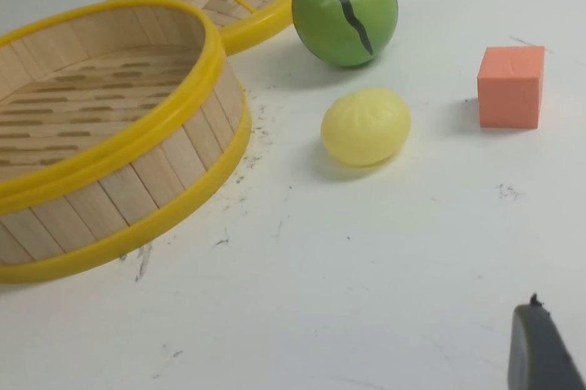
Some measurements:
Q1. From the middle of the image, which direction, right or left, should a sideways sweep go so that it reaches the border having never met the steamer basket located at (105, 120)?
A1. right

Q2. If this photo were cut into a left photo and a right photo, which one, left or right, would the steamer basket located at (105, 120) mostly fit into?
A2. left

